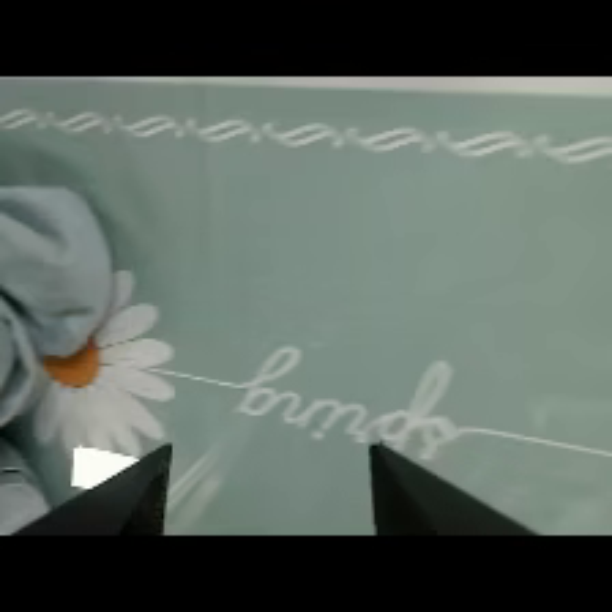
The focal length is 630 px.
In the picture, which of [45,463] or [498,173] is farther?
[45,463]

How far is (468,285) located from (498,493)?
0.293 feet

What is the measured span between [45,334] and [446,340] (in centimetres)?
19.6

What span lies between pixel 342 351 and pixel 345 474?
2.34 inches

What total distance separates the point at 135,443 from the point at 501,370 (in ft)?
0.59

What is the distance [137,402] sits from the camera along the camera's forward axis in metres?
0.32

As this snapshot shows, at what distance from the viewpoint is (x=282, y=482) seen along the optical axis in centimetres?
30.4

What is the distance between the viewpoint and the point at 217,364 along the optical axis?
0.965 feet

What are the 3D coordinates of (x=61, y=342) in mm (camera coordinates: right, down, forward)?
(-103, 1, 317)

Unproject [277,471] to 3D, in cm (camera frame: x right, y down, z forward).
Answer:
(0.6, 6.3, 30.2)

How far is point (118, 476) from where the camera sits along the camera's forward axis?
16.5 cm

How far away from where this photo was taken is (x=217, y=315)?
11.38 inches

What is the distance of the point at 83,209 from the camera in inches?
11.57

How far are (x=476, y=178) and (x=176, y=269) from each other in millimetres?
135

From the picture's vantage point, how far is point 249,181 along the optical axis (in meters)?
0.27

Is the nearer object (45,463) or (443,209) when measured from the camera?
(443,209)

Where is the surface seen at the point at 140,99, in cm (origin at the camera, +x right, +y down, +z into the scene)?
(-5.5, -10.6, 27.5)

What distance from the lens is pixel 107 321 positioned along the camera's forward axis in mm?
313

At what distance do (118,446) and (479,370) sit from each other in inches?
7.32

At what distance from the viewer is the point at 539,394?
249 mm
